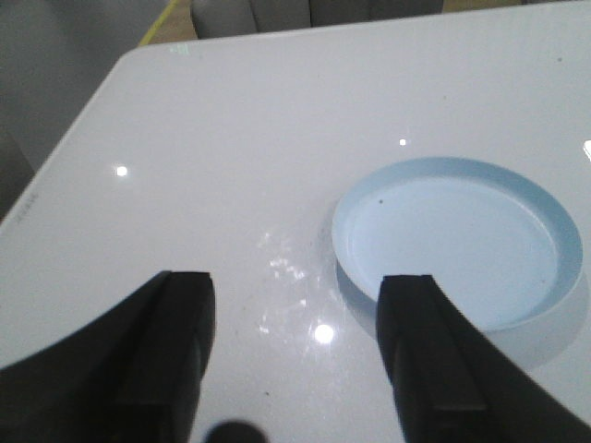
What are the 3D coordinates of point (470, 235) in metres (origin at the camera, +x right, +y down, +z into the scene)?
(0.144, 0.029, 0.375)

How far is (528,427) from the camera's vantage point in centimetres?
6.4

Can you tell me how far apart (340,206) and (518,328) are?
166 mm

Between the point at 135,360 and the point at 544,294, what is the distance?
1.061ft

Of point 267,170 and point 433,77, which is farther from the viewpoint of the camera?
point 433,77

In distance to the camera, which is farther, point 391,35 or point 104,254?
point 391,35

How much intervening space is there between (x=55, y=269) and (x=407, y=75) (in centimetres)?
45.7

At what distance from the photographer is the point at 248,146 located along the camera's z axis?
51.3cm

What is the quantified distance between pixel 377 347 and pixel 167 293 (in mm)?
243

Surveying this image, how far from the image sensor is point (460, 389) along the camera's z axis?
74mm

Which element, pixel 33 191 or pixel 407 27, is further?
pixel 407 27

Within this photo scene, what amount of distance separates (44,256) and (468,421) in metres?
0.437

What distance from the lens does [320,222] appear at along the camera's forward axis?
1.346 ft

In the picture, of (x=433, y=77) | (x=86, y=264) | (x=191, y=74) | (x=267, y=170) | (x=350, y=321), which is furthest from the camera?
(x=191, y=74)

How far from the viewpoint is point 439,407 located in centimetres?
7.1

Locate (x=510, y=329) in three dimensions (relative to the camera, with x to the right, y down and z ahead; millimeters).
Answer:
(146, 88, 311)

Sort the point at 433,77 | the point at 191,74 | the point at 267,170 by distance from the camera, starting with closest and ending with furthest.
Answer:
the point at 267,170, the point at 433,77, the point at 191,74

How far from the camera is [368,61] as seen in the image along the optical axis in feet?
2.047

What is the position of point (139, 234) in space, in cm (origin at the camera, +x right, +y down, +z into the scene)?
(-14.7, 3.2, 42.7)

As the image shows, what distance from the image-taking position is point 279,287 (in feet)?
1.193

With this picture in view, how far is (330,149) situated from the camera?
1.602 feet

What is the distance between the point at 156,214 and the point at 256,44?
380mm

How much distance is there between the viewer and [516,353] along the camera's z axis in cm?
29.9
